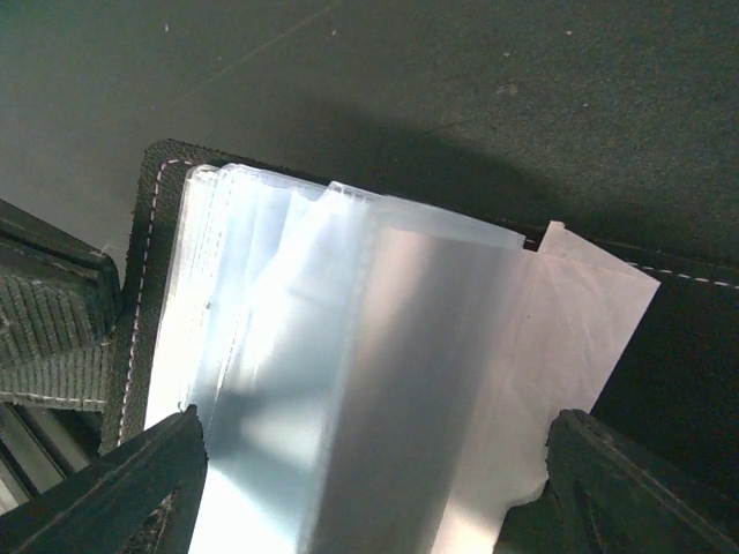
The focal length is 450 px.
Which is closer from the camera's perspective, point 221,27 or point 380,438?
point 380,438

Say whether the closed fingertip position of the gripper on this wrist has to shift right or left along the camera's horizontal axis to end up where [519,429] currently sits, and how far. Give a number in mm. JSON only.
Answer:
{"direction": "right", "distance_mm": 32}

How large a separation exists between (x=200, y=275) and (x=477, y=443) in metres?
0.071

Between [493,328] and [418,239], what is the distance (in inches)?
1.15

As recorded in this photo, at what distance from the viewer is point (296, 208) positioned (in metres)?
0.085

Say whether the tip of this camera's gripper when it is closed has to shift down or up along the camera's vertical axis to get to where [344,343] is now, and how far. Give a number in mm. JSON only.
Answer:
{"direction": "up", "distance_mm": 21}

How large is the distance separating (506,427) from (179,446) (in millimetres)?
68

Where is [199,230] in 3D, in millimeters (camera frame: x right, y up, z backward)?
(-34, 10, -92)

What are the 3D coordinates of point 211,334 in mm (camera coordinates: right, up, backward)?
(-31, -11, -92)

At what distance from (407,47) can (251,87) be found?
5.8cm

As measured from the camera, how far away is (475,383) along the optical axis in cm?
9.8

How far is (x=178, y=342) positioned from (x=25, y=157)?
0.687 ft

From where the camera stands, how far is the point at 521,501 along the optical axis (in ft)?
0.340

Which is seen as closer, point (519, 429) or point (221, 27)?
point (519, 429)

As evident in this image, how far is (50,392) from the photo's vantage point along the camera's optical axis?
0.331 feet

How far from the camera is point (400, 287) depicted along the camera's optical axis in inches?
3.25

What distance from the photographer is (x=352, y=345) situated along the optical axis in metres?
0.082

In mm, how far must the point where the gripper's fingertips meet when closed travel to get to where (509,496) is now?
36

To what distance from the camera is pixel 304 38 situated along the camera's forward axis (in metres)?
0.140

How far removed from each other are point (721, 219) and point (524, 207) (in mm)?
38

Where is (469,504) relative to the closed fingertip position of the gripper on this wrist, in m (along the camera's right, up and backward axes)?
(0.022, -0.020, -0.009)

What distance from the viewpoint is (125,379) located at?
0.318ft

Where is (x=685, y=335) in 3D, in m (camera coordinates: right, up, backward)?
(0.066, -0.012, -0.092)

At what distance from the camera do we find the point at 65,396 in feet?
0.334
